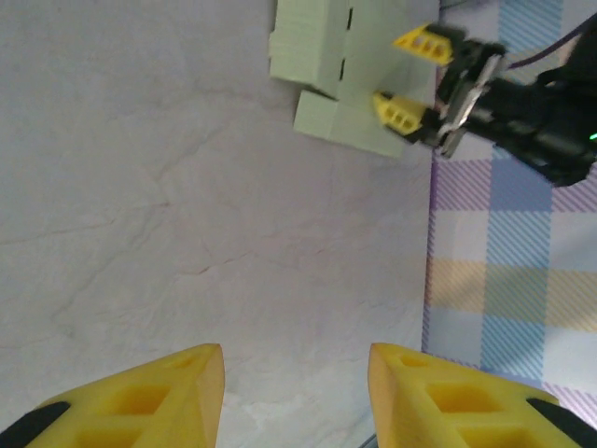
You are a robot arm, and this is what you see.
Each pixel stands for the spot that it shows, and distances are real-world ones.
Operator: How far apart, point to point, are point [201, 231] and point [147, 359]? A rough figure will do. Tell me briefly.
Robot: Roughly 9 centimetres.
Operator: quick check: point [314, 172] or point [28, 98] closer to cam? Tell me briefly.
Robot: point [28, 98]
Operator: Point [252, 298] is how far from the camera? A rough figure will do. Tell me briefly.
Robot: Roughly 29 centimetres.
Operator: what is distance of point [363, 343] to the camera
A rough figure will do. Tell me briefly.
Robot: It's roughly 45 centimetres from the lens.
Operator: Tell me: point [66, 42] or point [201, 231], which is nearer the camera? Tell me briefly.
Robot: Point [66, 42], it seems.
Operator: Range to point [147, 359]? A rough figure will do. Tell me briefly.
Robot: Estimated at 23 centimetres.
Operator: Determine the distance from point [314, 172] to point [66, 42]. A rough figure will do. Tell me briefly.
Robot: The distance is about 22 centimetres.
